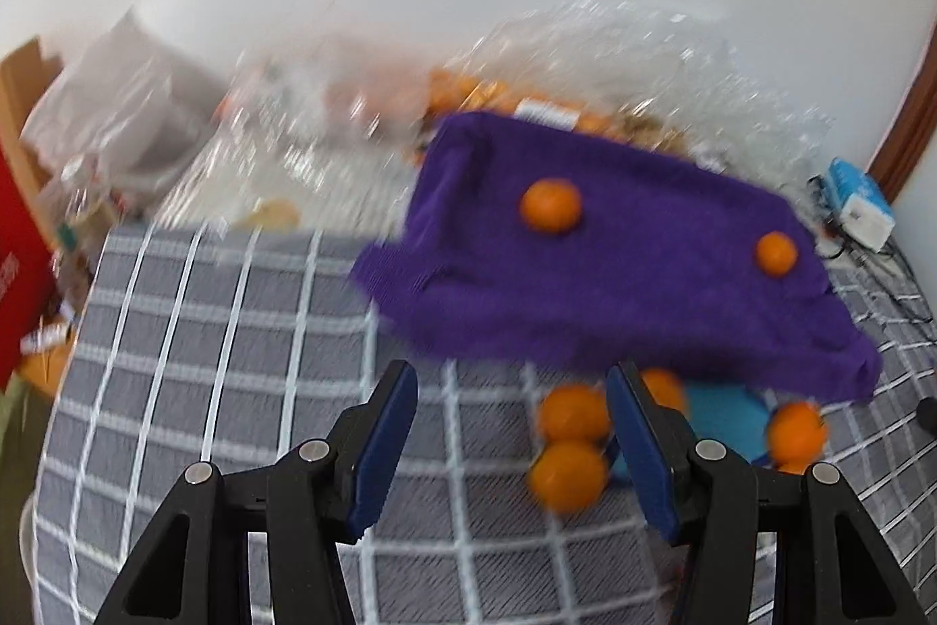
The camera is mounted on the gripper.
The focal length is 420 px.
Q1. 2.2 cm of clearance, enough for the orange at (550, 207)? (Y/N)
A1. N

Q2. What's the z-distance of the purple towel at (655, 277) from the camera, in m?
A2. Its depth is about 0.28 m.

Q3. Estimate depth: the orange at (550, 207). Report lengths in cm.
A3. 28 cm.

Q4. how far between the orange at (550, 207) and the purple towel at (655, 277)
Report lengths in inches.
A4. Looks like 4 in.

